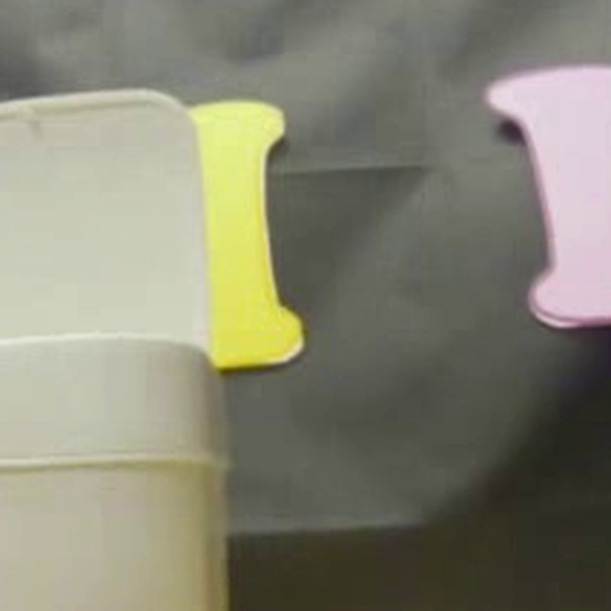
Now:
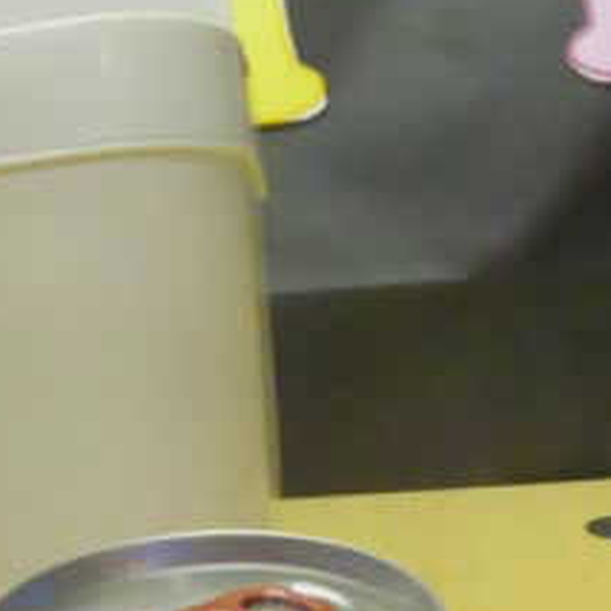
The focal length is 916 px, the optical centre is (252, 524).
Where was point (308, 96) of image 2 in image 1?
[286, 339]
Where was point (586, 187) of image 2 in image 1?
[542, 429]
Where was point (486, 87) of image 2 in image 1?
[451, 333]
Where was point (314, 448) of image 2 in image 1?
out of view
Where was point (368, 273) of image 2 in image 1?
[330, 517]
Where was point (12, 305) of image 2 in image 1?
out of view
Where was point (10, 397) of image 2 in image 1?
out of view
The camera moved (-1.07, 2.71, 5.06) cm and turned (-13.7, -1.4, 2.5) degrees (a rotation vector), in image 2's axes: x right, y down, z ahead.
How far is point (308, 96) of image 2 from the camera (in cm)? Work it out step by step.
Same point in image 1: (286, 339)
Lens distortion: too large to triangulate
Estimated depth ≈ 70.1 cm
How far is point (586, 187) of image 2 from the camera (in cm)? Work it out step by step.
Same point in image 1: (542, 429)
Lens distortion: too large to triangulate
Estimated depth ≈ 66.5 cm
